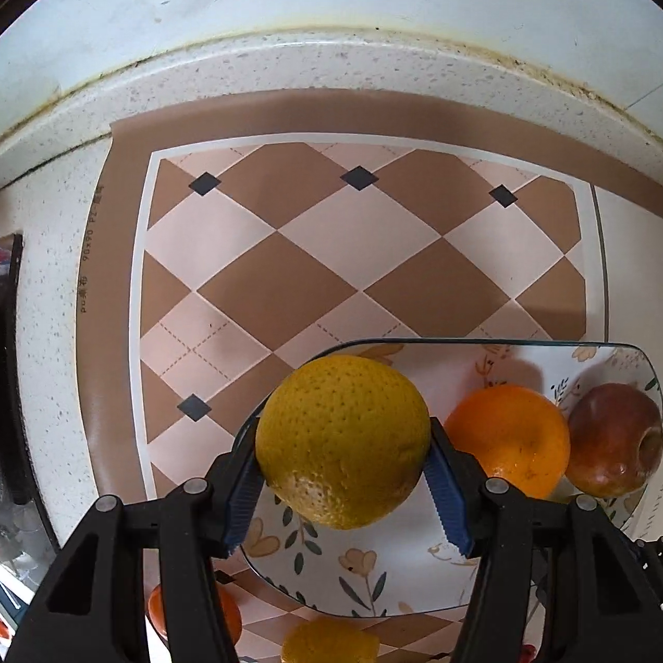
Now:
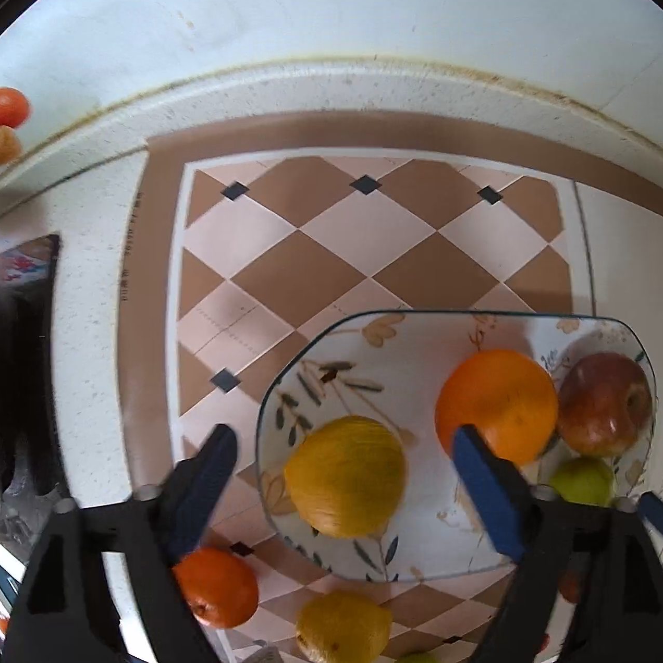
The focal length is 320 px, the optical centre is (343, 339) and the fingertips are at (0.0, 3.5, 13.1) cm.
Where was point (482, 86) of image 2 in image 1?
[501, 70]
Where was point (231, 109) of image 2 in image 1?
[203, 87]
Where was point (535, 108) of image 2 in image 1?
[557, 101]
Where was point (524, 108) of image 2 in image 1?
[546, 100]
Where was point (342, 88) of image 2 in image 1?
[335, 63]
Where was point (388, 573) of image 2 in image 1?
[376, 609]
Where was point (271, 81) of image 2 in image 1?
[250, 53]
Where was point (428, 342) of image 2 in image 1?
[429, 371]
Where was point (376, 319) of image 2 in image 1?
[370, 348]
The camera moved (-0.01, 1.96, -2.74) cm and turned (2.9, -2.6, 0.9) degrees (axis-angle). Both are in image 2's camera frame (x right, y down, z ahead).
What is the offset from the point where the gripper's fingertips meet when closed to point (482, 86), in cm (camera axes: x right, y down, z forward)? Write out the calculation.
Match in image 1: (501, 70)
Lens distortion: too large to triangulate
Depth ≈ 13.9 cm
Right of the camera ≈ 8.7 cm
Down from the camera ≈ -15.9 cm
From the fingertips = (right, down, depth) - fingertips = (8.7, -15.9, 13.9) - (0.0, 3.5, 13.1) = (8.7, -19.4, 0.8) cm
Is that point where the fingertips would close? no
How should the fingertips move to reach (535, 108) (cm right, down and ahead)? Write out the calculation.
Match in image 1: (557, 101)
Lens distortion: too large to triangulate
Depth ≈ 14.7 cm
Right of the camera ≈ 13.2 cm
Down from the camera ≈ -15.9 cm
From the fingertips = (right, down, depth) - fingertips = (13.2, -15.9, 14.7) - (0.0, 3.5, 13.1) = (13.2, -19.4, 1.6) cm
Is that point where the fingertips would close? no
